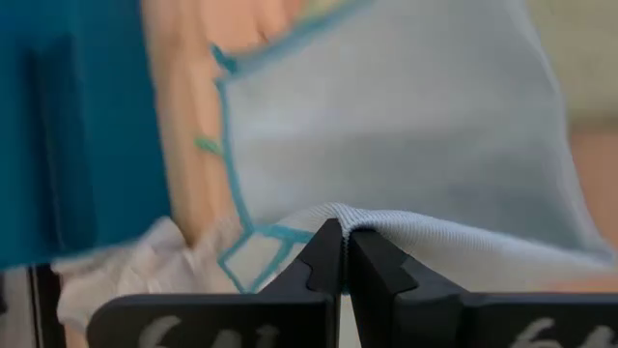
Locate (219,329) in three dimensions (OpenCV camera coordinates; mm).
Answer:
(-11, 17, 36)

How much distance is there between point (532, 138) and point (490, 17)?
7.1 centimetres

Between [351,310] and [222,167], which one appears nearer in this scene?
[351,310]

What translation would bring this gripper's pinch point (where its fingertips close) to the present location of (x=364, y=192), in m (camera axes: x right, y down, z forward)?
(0.023, -0.009, 0.086)

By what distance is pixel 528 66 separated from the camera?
163 mm

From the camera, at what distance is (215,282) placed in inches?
9.45

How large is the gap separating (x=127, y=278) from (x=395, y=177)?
202 mm

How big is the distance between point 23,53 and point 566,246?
0.518 m

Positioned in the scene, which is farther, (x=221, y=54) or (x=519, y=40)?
(x=221, y=54)

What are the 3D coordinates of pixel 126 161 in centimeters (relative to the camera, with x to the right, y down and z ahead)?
(-14.7, -1.2, 24.7)

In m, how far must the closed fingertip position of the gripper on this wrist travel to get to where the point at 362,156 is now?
0.096

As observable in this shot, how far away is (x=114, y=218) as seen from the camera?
0.229 m

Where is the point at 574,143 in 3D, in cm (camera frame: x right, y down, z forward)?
(13.4, -1.7, 15.8)

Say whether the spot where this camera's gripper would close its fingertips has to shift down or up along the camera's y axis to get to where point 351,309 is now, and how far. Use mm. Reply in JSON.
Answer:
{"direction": "down", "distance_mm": 67}

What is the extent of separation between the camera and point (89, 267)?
29.8cm

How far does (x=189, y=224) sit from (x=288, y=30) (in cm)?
17.4

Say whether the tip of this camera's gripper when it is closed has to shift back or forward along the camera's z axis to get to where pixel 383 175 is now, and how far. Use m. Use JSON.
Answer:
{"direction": "forward", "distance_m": 0.081}

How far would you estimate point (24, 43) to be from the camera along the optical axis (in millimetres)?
344

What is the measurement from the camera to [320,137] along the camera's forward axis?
0.209 m

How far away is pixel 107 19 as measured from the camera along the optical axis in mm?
257

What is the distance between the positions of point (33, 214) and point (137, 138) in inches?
6.98

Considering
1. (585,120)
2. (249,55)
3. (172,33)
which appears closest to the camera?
(585,120)

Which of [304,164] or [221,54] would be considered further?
[221,54]

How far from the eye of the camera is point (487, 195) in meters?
0.169

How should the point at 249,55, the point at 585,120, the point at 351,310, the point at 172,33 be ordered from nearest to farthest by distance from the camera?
the point at 585,120, the point at 351,310, the point at 249,55, the point at 172,33

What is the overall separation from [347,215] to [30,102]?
1.349 feet

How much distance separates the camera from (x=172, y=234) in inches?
9.84
